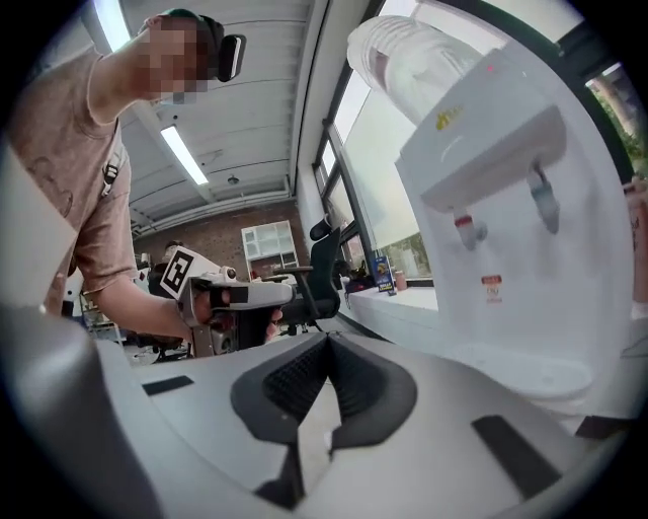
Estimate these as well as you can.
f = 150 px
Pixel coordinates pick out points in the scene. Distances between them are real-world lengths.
line length the point at (x=262, y=124) to the point at (x=315, y=280) - 2.28 meters
line length the point at (x=299, y=194) to the point at (x=345, y=150) - 1.65 meters
line length the point at (x=240, y=321) to the point at (x=201, y=260) - 0.10 meters
the point at (x=240, y=321) vs the point at (x=315, y=280) nearer - The point at (x=240, y=321)
camera depth of the point at (x=262, y=124) - 1.71 meters
viewer distance to the point at (x=412, y=242) - 1.11 meters
